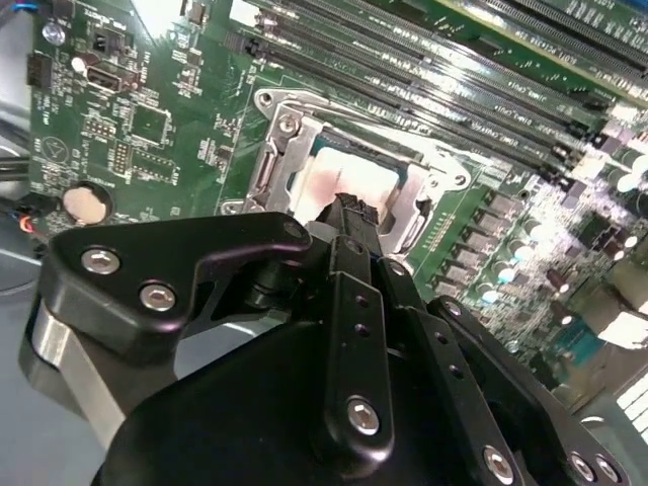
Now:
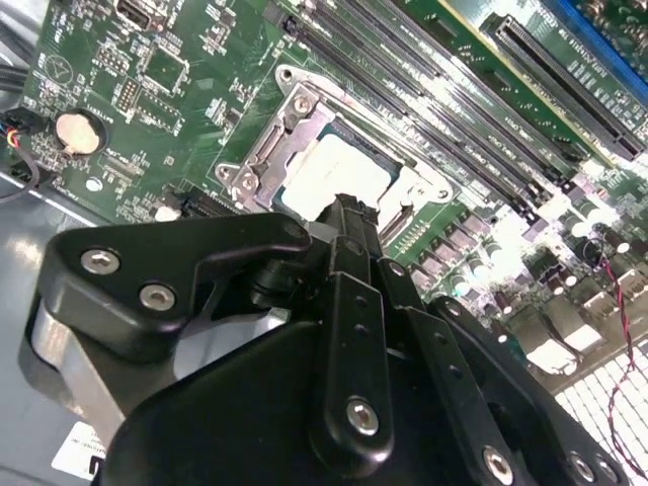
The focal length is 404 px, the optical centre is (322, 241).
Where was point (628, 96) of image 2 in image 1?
[646, 22]
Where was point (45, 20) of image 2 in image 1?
[31, 107]
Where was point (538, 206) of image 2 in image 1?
[570, 168]
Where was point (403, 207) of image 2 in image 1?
[420, 203]
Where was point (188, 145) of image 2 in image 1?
[189, 191]
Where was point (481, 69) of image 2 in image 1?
[465, 38]
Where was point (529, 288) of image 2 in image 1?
[584, 258]
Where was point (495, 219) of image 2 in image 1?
[525, 193]
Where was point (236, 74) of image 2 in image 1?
[217, 110]
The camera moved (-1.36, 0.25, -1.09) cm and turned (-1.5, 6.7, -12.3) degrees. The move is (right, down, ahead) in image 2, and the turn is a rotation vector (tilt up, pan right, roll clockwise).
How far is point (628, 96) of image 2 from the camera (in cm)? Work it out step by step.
In image 1: (646, 22)
Lens distortion: small
With the camera's turn undone = (646, 22) rotated by (1.5, -6.7, 12.3) degrees = (614, 92)
Disparity in x = 614 - 628 = -14 px
Pixels from centre = 614 - 322 = 292 px
Depth = (focal length * move right - pixels from centre * move ahead) / disparity = (404 * (-1.36) - 292 * (-1.09)) / (-14) = (-549.44 - (-318.28)) / (-14) = -231.16 / (-14) = 16.5 cm
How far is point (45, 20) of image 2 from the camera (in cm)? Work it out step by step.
In image 1: (31, 107)
Lens distortion: small
With the camera's turn undone = (31, 107) rotated by (1.5, -6.7, 12.3) degrees = (-9, 11)
Disparity in x = -9 - 45 = -54 px
Pixels from centre = -9 - 322 = -331 px
Depth = (focal length * move right - pixels from centre * move ahead) / disparity = (404 * (-1.36) - (-331) * (-1.09)) / (-54) = (-549.44 - 360.79) / (-54) = -910.23 / (-54) = 16.9 cm
